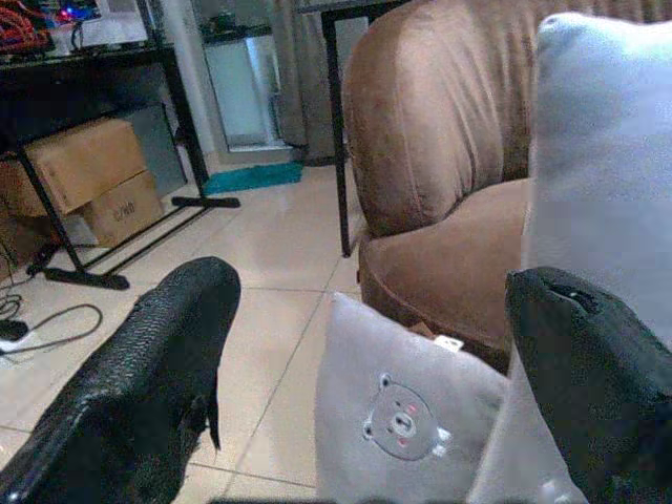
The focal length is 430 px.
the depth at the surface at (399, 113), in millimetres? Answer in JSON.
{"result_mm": 595}
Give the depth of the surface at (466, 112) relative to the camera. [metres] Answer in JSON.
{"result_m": 0.718}
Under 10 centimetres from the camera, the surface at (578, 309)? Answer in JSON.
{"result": true}
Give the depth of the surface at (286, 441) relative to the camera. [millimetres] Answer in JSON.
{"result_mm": 804}
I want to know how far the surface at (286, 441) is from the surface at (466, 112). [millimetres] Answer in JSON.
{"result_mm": 674}
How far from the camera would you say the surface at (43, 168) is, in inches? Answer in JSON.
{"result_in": 54.4}
